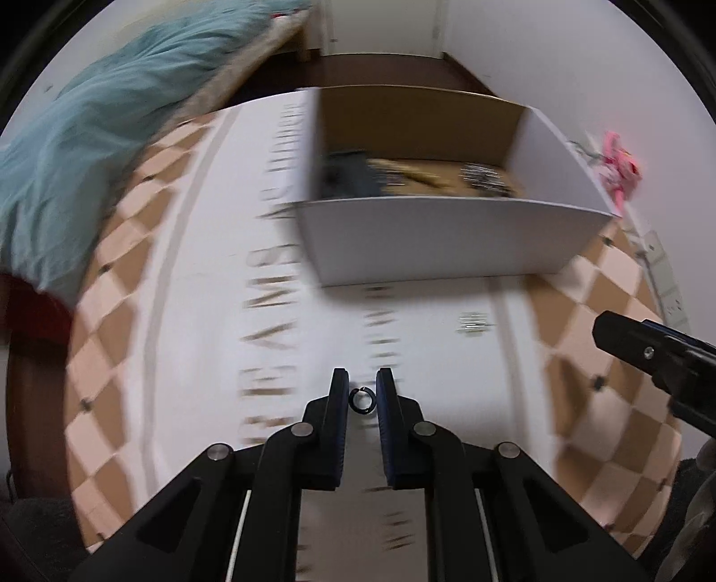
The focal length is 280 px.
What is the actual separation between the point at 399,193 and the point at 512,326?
0.121 meters

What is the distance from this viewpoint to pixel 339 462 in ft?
0.222

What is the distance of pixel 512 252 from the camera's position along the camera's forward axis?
0.135m

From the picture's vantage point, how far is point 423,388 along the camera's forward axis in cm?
13.7

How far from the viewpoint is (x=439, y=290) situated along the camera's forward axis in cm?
16.0

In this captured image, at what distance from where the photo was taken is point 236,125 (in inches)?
9.60

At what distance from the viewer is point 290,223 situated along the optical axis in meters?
0.181

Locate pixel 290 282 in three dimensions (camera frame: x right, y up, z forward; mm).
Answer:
(-42, 13, 162)

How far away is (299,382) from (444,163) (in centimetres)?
20.3

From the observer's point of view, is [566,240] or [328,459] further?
[566,240]

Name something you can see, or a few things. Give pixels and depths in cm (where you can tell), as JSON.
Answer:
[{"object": "open white box", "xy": [447, 241], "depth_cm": 12.3}, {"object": "small gold charm", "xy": [474, 323], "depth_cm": 15.2}, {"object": "teal blanket", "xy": [90, 148]}, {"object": "small black ring", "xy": [361, 399]}]

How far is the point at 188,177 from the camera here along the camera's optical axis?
209 millimetres

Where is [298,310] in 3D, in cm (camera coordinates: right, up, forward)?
(-3.6, -0.4, 15.5)

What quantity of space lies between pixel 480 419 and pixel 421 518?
0.207 feet

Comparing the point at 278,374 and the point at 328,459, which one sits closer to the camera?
the point at 328,459

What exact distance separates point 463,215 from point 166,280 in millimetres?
194

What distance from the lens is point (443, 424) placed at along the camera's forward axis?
5.09 inches

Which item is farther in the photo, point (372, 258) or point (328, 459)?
point (372, 258)
